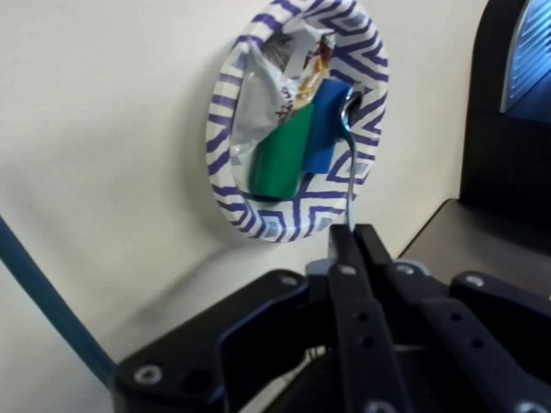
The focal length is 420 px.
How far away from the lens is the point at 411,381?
0.283 ft

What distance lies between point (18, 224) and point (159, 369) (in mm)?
138

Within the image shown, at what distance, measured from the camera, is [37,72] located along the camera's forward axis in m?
0.172

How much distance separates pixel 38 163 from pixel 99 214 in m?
0.039

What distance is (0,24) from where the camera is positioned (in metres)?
0.158

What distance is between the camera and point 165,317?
267mm

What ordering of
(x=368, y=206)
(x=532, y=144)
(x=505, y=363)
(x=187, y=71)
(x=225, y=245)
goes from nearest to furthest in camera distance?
(x=505, y=363) → (x=187, y=71) → (x=225, y=245) → (x=368, y=206) → (x=532, y=144)

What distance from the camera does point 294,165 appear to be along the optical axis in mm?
265

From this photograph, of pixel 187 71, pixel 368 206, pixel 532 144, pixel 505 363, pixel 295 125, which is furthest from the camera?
pixel 532 144

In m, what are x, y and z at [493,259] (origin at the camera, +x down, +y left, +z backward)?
(0.057, -0.232, -0.451)

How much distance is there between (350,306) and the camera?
10.2 centimetres

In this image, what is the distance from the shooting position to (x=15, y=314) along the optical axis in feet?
0.653

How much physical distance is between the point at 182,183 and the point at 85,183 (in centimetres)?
5.5

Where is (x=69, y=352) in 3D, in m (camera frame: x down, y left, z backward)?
(0.079, 0.111, -0.227)

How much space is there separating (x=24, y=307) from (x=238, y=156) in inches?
5.21

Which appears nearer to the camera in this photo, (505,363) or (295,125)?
(505,363)

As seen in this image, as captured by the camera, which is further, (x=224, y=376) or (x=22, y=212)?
(x=22, y=212)

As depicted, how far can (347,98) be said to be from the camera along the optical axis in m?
0.272

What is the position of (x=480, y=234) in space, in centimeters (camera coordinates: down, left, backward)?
(3.2, -23.4, -48.3)

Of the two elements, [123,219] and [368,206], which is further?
[368,206]

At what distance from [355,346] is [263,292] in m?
0.034

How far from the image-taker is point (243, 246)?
29.7 centimetres

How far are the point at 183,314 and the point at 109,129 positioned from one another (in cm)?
13.3
